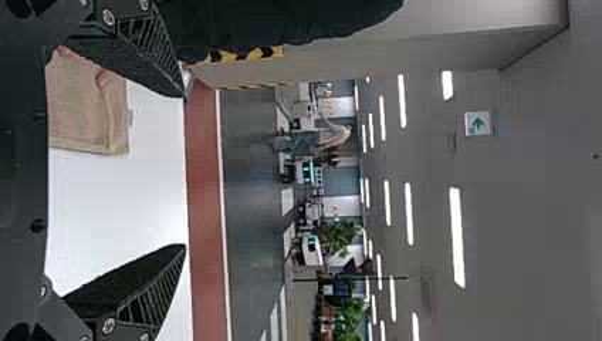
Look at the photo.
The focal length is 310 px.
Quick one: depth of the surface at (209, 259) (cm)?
279.8 cm
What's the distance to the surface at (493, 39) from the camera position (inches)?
84.9 in
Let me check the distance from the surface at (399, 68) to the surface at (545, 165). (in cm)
134.6 cm
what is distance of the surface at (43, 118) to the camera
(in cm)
10.4 cm
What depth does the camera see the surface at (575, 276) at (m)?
2.069 m
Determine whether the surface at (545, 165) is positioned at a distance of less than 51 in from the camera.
no
